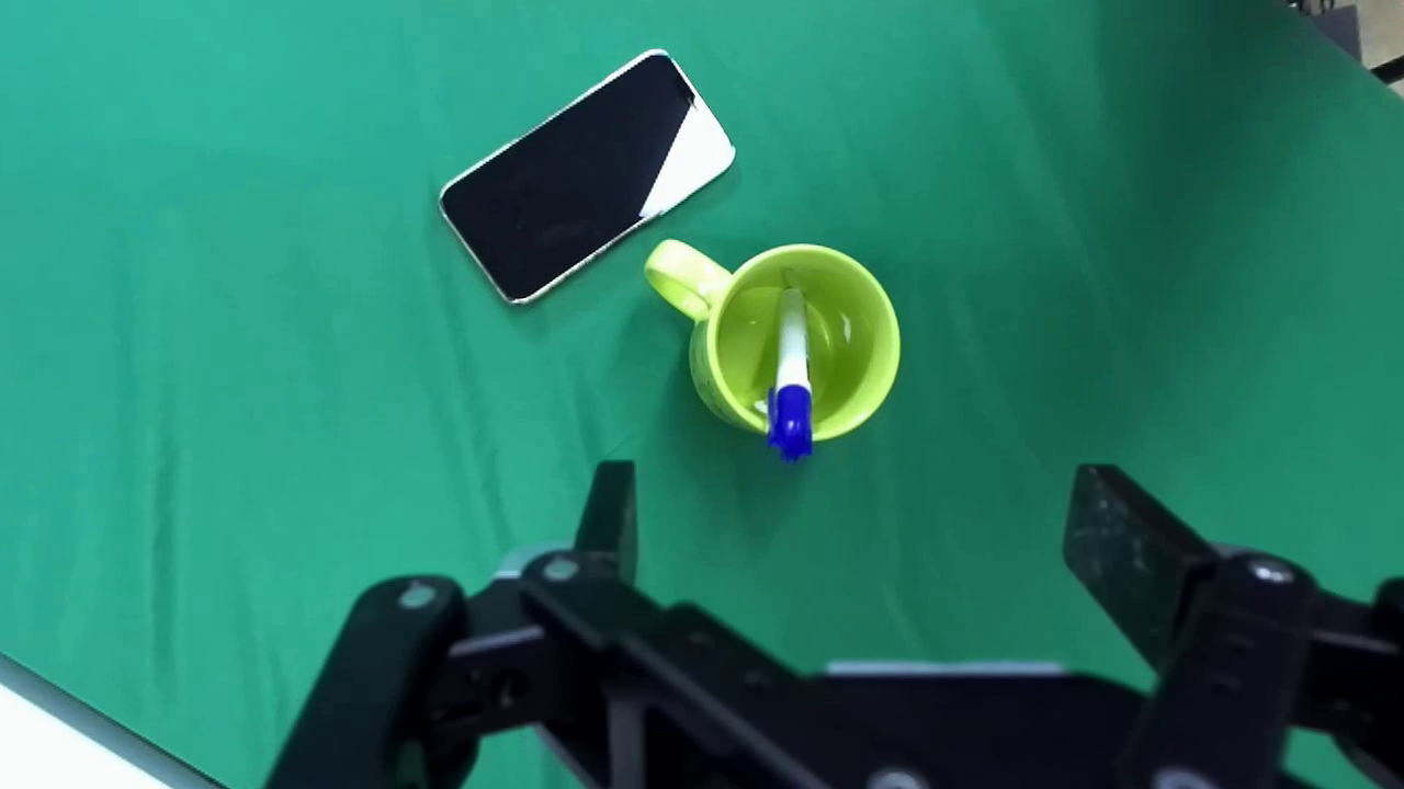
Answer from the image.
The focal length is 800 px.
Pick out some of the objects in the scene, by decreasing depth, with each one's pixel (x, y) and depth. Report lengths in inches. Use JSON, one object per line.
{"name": "smartphone", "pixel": [642, 140], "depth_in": 16.9}
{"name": "lime green mug", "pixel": [852, 328], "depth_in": 15.7}
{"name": "blue and white marker", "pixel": [789, 412], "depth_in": 13.1}

